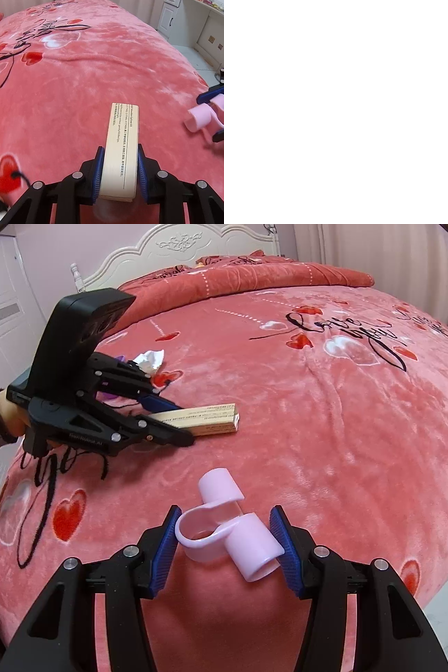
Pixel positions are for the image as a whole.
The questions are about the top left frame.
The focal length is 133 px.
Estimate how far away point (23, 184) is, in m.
0.095
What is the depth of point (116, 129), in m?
0.116
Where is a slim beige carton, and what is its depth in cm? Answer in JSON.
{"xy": [121, 154], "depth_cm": 10.3}
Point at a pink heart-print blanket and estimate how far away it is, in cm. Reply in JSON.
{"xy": [68, 83], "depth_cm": 16.7}
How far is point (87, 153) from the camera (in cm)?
12.1
